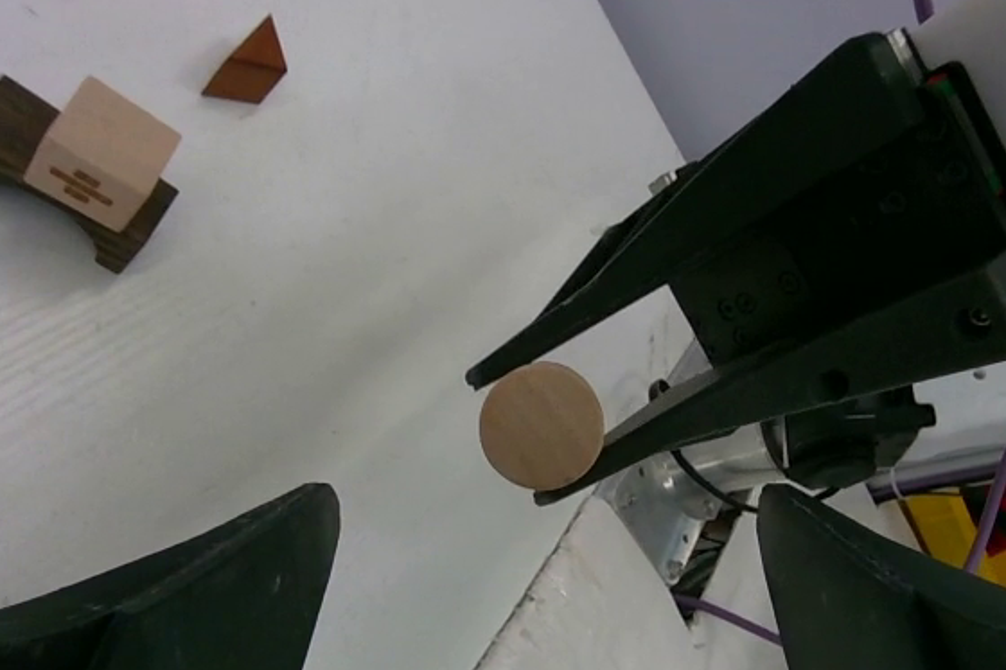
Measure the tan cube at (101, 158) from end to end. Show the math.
Actual size ≈ 4.0 cm
Edges: (71, 205), (135, 106)
Size in pixels = √((135 - 71)² + (205 - 106)²) = 118 px
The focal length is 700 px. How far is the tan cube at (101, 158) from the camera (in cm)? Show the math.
Depth = focal length × actual size / size in pixels = 700 × 4.0 / 118 = 23.7 cm
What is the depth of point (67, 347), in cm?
24.8
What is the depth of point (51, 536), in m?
0.231
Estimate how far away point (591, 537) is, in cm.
42.6
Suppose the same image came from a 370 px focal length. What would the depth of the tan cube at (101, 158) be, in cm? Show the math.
Depth = focal length × actual size / size in pixels = 370 × 4.0 / 118 = 12.5 cm
